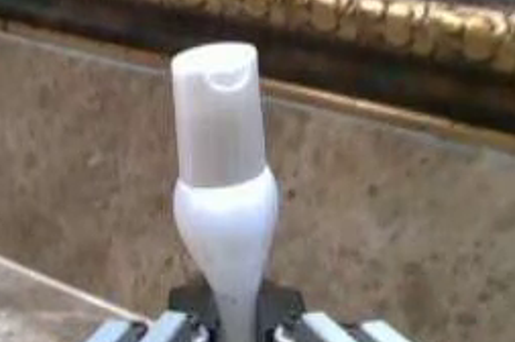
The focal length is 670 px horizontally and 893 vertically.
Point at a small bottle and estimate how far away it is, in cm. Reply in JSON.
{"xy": [226, 192], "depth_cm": 20.5}
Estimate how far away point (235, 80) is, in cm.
20.2
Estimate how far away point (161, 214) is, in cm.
42.1
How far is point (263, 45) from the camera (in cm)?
38.0
